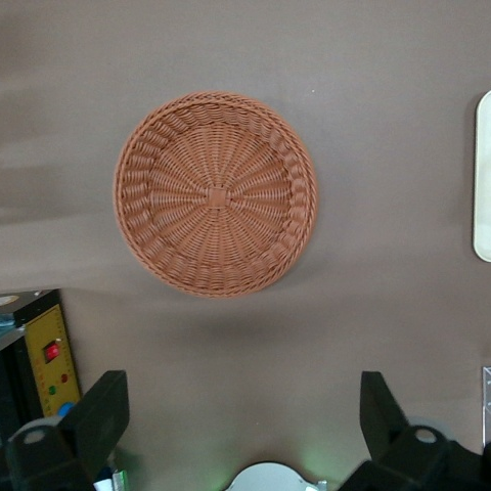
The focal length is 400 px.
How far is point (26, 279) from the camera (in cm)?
64.5
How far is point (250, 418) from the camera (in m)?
0.694
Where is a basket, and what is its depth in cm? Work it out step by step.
Pixel: (216, 186)
Opposite edges: (215, 92), (215, 297)
Apparent size = 297 − 92 = 205 px
Actual size ≈ 29.0 cm
Depth = focal length × actual size ÷ apparent size = 400 × 29.0 ÷ 205 = 56.6 cm
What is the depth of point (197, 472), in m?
0.715
